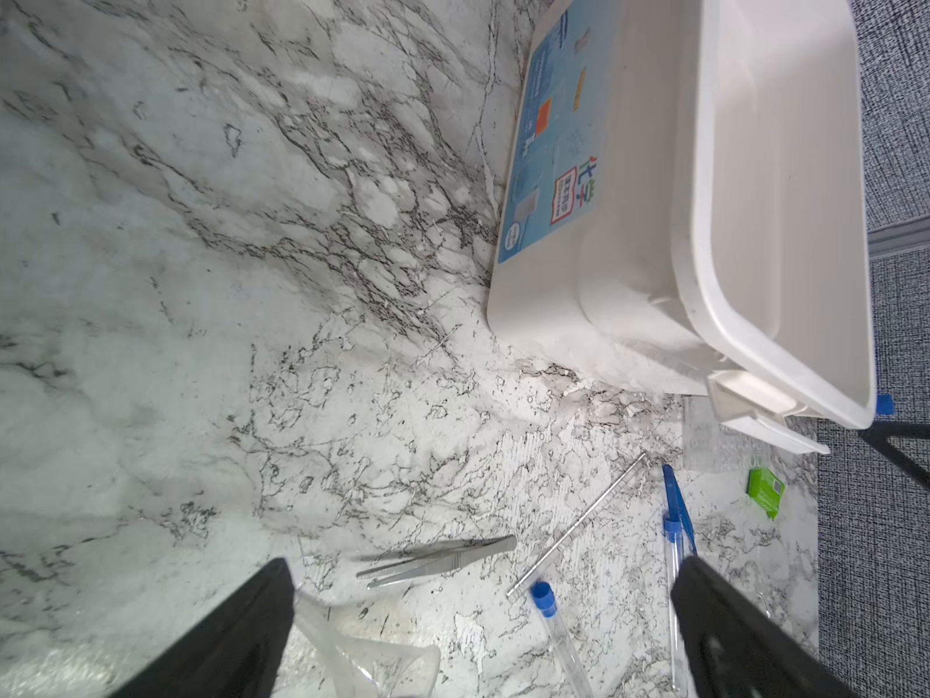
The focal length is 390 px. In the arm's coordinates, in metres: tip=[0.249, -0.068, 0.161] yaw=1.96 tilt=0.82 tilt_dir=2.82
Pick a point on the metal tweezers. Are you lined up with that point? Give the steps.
Metal tweezers: pixel (437, 559)
Where the gripper would land if lowered vertically: (320, 484)
Offset right in the image ≈ 0.074 m
Offset up in the image ≈ -0.052 m
Image right, in the arm's axes = (cos(yaw), sin(yaw)) = (cos(1.96), sin(1.96)) = (-0.379, 0.925)
Image up, in the arm's axes = (-sin(yaw), cos(yaw)) = (-0.925, -0.379)
Move = offset right × image right + offset up × image up = 0.074 × (-0.379, 0.925) + (-0.052) × (-0.925, -0.379) = (0.020, 0.088) m
Goal = tip + move = (0.249, -0.068) + (0.020, 0.088) = (0.269, 0.020) m
Length of the move = √(0.020² + 0.088²) = 0.090 m
Lined up (within 0.02 m)? 0.090 ≥ 0.02, so no
